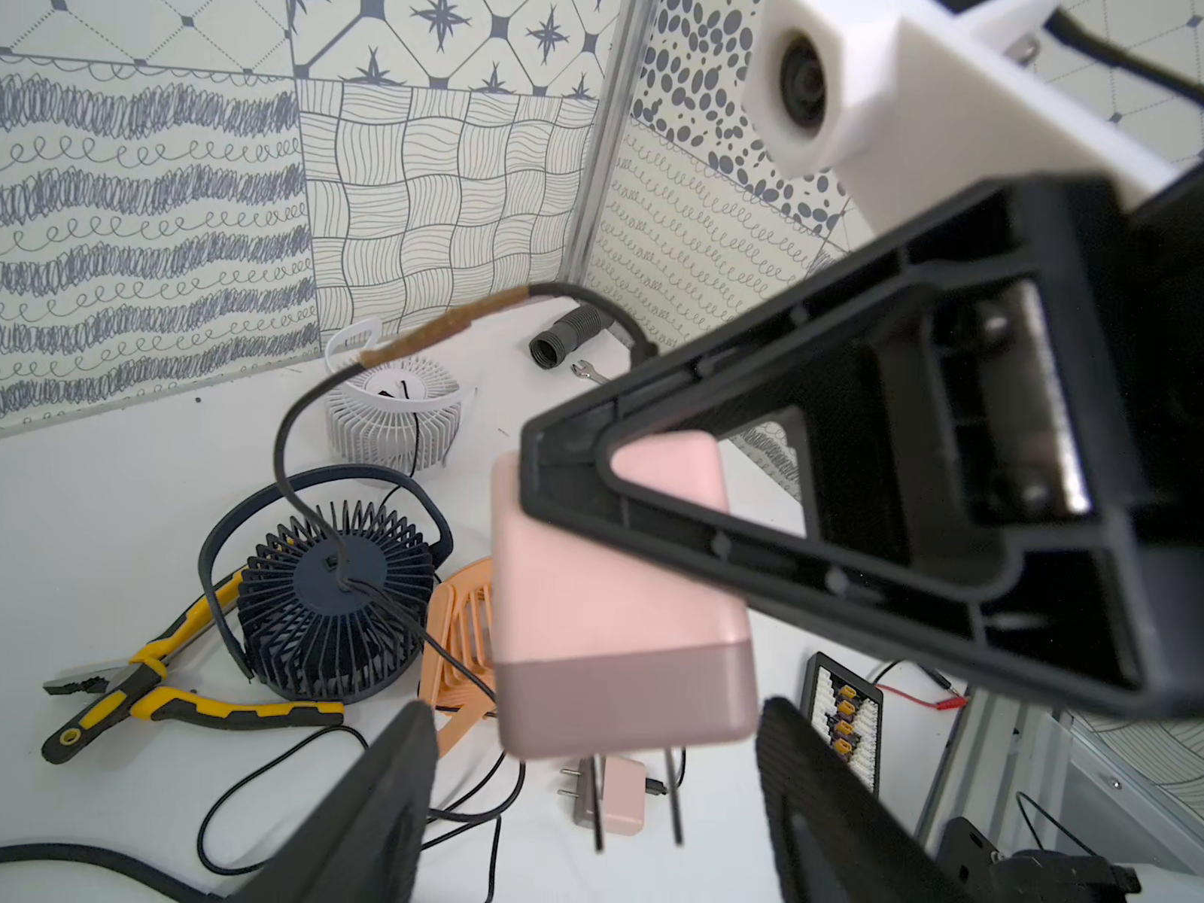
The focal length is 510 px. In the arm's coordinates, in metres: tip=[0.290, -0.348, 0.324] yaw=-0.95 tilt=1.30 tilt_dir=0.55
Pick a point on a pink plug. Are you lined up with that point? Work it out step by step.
Pink plug: pixel (613, 611)
Going straight down, the gripper lands at: (598, 727)
Offset right in the image ~ -0.005 m (as if seen from straight overhead; perspective puts the point's pixel right of the landing spot)
Offset up in the image ~ 0.006 m
Image right, in the arm's axes = (cos(yaw), sin(yaw)) = (cos(-0.95), sin(-0.95)) = (0.582, -0.813)
Image up, in the arm's axes = (-sin(yaw), cos(yaw)) = (0.813, 0.582)
Move = offset right * image right + offset up * image up = -0.005 * (0.582, -0.813) + 0.006 * (0.813, 0.582) = (0.002, 0.008) m
Goal = tip + move = (0.290, -0.348) + (0.002, 0.008) = (0.292, -0.340) m
Length of the move = sqrt(0.002**2 + 0.008**2) = 0.008 m
Lined up (within 0.02 m)? 0.008 < 0.02, so yes
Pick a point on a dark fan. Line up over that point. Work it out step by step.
Dark fan: pixel (335, 594)
Going straight down, the gripper lands at: (598, 727)
Offset right in the image ~ -0.123 m
Offset up in the image ~ 0.154 m
Image right, in the arm's axes = (cos(yaw), sin(yaw)) = (cos(-0.95), sin(-0.95)) = (0.582, -0.813)
Image up, in the arm's axes = (-sin(yaw), cos(yaw)) = (0.813, 0.582)
Move = offset right * image right + offset up * image up = -0.123 * (0.582, -0.813) + 0.154 * (0.813, 0.582) = (0.054, 0.190) m
Goal = tip + move = (0.290, -0.348) + (0.054, 0.190) = (0.344, -0.158) m
Length of the move = sqrt(0.054**2 + 0.190**2) = 0.198 m
Lined up before moving (within 0.02 m)? 0.198 >= 0.02, so no
